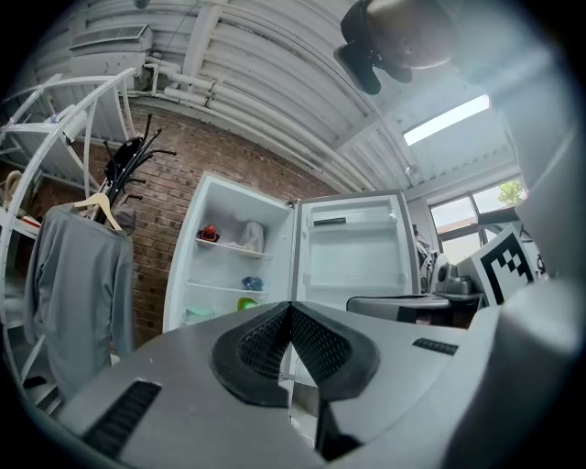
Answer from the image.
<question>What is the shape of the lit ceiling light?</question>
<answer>A long, thin rectangle</answer>
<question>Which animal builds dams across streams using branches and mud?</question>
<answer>The beaver</answer>
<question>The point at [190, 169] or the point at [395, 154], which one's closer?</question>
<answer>the point at [190, 169]</answer>
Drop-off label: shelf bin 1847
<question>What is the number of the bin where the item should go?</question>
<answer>The item should go in bin 1847.</answer>
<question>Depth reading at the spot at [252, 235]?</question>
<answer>0.83 meters</answer>
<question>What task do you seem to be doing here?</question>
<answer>I seem to be reaching toward an open fridge, perhaps to take something out or put something in.</answer>
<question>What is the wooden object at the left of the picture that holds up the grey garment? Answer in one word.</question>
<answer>Hanger</answer>
